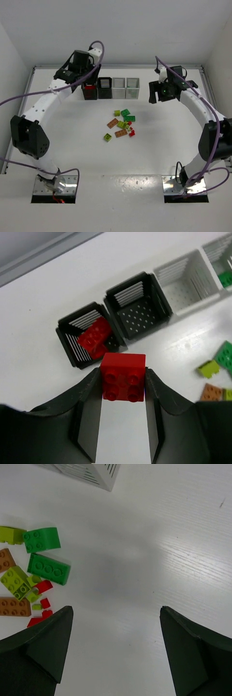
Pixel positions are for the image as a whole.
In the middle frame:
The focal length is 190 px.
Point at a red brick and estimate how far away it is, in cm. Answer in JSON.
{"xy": [123, 376], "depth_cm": 13.4}
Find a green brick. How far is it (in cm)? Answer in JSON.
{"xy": [226, 279], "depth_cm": 35.9}
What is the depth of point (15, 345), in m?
0.411
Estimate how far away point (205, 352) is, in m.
0.375
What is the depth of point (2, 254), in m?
0.413
